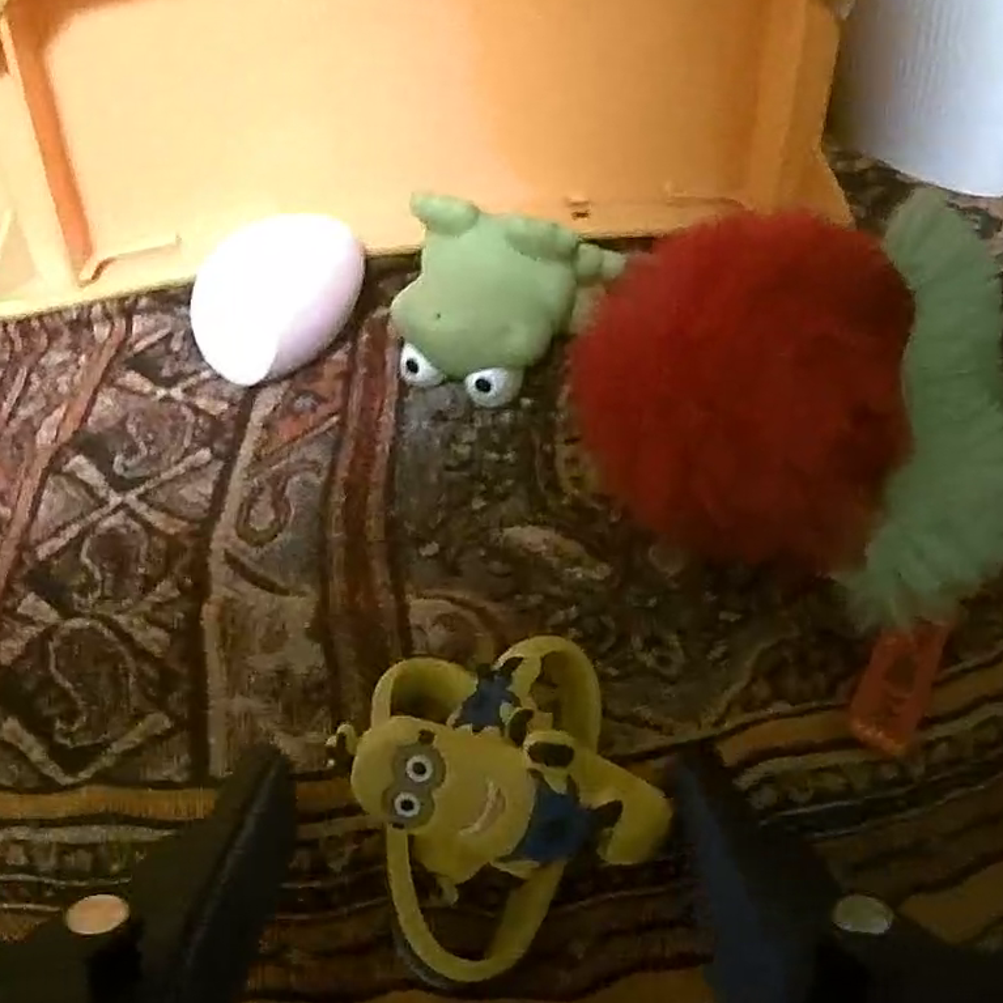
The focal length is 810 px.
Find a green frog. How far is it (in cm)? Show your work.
Location: (488, 302)
Edge pixels: (478, 405), (522, 216)
Span in the image = √((522 - 478)² + (405 - 216)²) = 194 px
True span ≈ 4.7 cm
Distance = focal length · true span / span in the image = 810 · 4.7 / 194 = 19.6 cm
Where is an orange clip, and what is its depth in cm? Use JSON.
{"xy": [900, 688], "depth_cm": 13.2}
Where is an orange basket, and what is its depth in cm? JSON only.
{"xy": [409, 100], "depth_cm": 20.0}
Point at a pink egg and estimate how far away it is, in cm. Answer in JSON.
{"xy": [279, 296], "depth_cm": 18.6}
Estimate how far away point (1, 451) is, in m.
0.184
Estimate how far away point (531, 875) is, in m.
0.111
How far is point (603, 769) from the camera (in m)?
0.105
